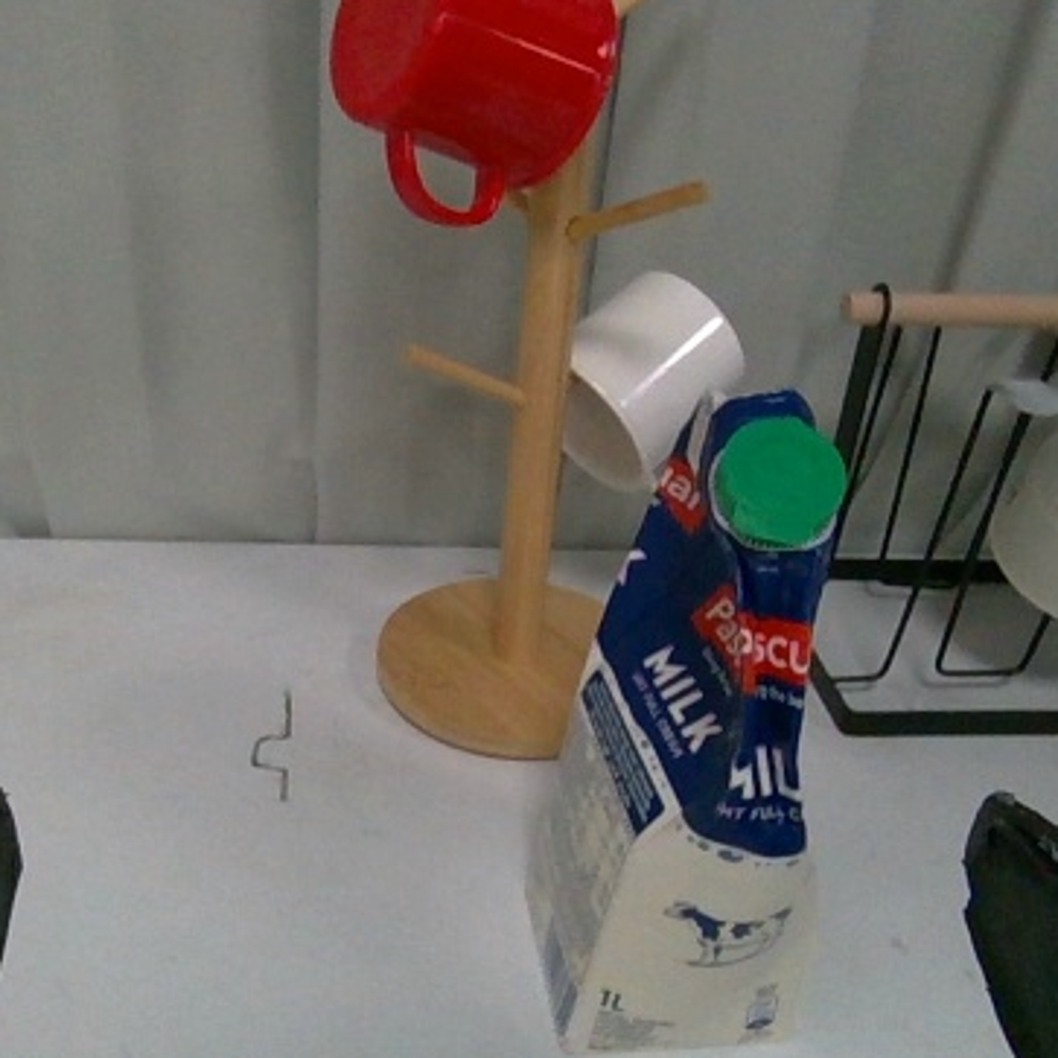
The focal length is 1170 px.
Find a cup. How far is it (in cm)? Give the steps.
Pixel: (470, 45)
Edges: (335, 33), (590, 124)
Apparent size = sqrt((590 - 335)^2 + (124 - 33)^2) = 271 px
Physical size ≈ 9.0 cm
Distance from the camera = focal length * physical size / apparent size = 1170 * 9.0 / 271 = 38.9 cm
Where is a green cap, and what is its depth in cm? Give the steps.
Pixel: (782, 479)
Edges: (712, 482), (846, 482)
Apparent size = 846 - 712 = 134 px
Physical size ≈ 3.1 cm
Distance from the camera = focal length * physical size / apparent size = 1170 * 3.1 / 134 = 27.1 cm
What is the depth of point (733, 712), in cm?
30.8
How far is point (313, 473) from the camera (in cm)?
61.1
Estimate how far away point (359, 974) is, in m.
0.400
